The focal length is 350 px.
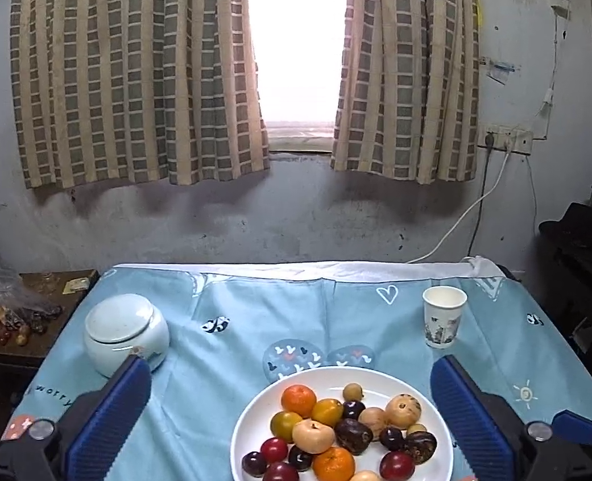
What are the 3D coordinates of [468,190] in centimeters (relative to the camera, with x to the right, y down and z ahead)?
(61.1, -18.3, 112.3)

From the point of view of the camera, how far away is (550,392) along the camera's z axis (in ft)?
1.263

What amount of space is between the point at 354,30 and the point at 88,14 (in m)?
0.814

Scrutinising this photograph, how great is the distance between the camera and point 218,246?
120.2 centimetres

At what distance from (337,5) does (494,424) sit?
1102 millimetres

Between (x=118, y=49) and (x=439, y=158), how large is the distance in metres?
1.034

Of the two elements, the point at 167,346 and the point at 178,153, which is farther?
the point at 178,153

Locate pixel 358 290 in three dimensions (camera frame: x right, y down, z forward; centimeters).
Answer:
(11.7, 9.2, 64.2)

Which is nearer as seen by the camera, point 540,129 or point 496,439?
point 496,439

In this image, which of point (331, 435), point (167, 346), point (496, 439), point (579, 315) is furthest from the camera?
point (579, 315)

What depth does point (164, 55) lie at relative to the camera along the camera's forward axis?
783 mm

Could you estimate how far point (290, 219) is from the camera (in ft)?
3.843

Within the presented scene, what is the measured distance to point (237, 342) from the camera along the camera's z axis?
20.54 inches

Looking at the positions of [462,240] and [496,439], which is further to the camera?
[462,240]

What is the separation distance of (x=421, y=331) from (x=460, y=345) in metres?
0.074

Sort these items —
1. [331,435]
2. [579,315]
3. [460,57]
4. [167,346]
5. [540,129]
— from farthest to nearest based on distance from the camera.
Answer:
[579,315], [540,129], [460,57], [167,346], [331,435]

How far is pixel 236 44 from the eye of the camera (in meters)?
0.829

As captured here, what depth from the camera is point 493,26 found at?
34.02 inches

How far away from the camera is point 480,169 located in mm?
1086

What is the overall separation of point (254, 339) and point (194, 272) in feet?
0.765

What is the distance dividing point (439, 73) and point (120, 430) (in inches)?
38.14

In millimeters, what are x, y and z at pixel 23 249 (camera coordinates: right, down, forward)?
(-1145, 21, 1141)

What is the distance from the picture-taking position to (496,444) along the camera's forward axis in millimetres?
65
